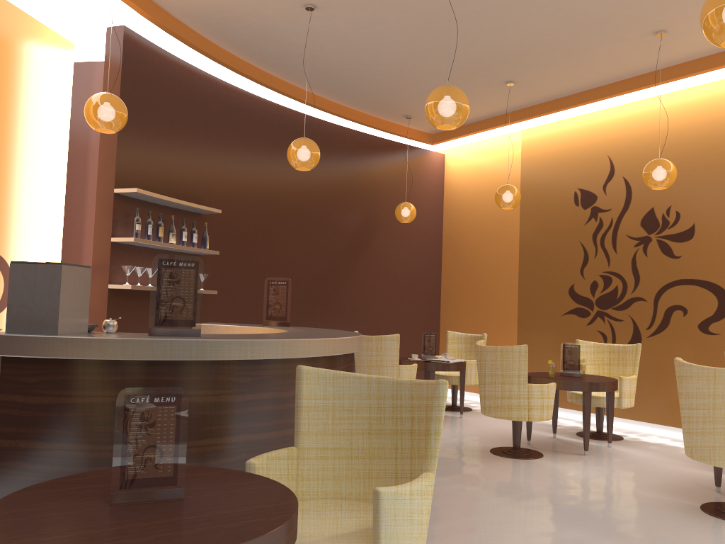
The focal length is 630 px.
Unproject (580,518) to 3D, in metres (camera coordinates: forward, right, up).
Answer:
(3.98, 1.38, -1.56)

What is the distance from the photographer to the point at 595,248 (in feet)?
25.7

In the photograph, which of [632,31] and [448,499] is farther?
[632,31]

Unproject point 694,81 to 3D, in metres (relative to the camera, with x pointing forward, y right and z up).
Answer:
(6.85, 3.63, 2.07)

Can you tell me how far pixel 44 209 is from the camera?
590cm

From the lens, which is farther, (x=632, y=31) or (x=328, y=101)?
(x=328, y=101)

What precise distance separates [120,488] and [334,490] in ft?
3.51

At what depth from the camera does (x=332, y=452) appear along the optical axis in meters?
2.71

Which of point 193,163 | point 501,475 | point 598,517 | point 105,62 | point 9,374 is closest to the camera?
point 9,374

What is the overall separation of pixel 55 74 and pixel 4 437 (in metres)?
4.30

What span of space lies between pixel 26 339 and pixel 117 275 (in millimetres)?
3009

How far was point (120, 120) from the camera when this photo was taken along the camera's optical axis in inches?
179

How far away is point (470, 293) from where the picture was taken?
372 inches

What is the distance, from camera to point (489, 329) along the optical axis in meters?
9.10

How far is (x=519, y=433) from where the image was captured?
5751mm

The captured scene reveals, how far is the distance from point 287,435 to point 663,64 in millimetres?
5837

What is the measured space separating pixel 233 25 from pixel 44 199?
2.45 meters

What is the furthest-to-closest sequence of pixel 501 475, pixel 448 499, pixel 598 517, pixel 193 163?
pixel 193 163 → pixel 501 475 → pixel 448 499 → pixel 598 517

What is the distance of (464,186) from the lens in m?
9.68

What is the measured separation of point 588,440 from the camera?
580cm

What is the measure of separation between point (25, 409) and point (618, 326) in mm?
6543

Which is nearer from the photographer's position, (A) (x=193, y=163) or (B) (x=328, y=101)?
(A) (x=193, y=163)

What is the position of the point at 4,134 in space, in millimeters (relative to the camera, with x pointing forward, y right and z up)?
(5390, -3073, 1182)
